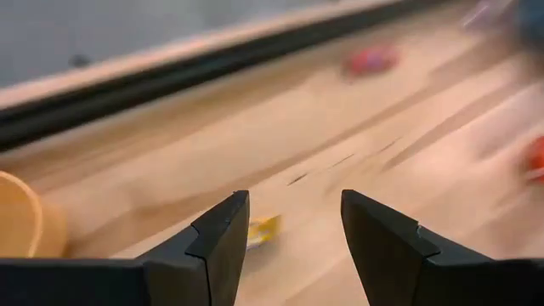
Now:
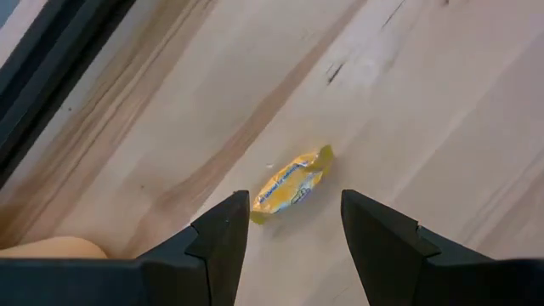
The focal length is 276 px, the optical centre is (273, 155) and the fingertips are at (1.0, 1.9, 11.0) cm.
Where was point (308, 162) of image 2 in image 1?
[261, 223]
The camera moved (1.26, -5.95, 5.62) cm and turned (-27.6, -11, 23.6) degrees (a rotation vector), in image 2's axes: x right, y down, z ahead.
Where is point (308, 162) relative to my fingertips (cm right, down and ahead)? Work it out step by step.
In image 1: (261, 223)
Lens distortion: small
Corrected for the turn = (261, 223) rotated by (27.6, 11, -23.6) degrees = (315, 79)
Disparity in y = 79 - 162 = -83 px
Pixels from centre = 79 - 155 = -76 px
Depth = (focal length · move down - pixels from centre · move ahead) / disparity = (276 · (-5.95) - (-76) · 5.62) / (-83) = (-1642.2 - (-427.12)) / (-83) = -1215.08 / (-83) = 14.6 cm
Right of the camera = (x - centre x) · depth / focal length = (308 - 273) · 14.6 / 276 = 1.9 cm
Down from the camera = (y - centre y) · depth / focal length = (162 - 155) · 14.6 / 276 = 0.4 cm
From the fingertips = (right, down, depth) - fingertips = (1.9, 0.4, 14.6) - (1.0, 1.9, 11.0) = (0.9, -1.5, 3.6) cm
Between the fingers? no
